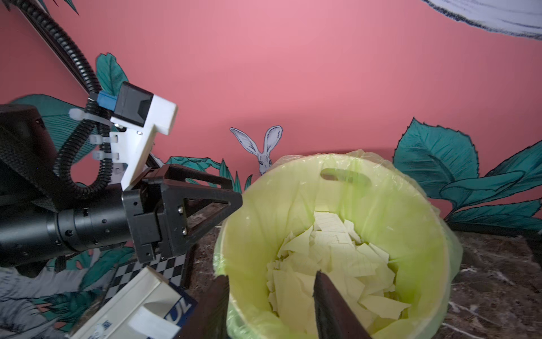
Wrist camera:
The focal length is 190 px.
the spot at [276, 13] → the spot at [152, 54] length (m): 0.356
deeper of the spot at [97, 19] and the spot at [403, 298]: spot at [97, 19]
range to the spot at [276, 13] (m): 0.368
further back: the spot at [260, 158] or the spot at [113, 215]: spot at [260, 158]
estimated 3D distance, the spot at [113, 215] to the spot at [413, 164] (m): 0.561
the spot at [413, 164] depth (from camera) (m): 0.449
